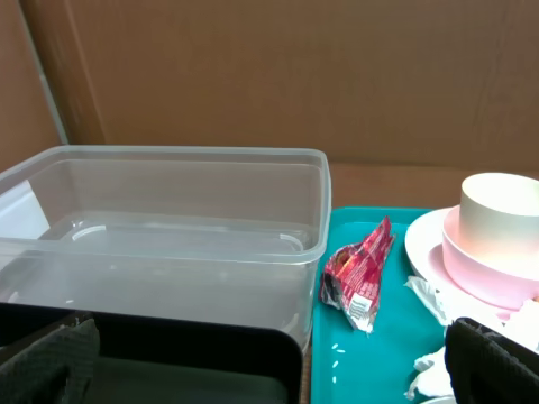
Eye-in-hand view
claw tip to the white napkin near (533,327) distance: 24.8 centimeters
the red packet near (356,263) ahead of fingertips along the tool axis: 21.3 centimeters
the red packet near (356,263) left-right relation to gripper: Right
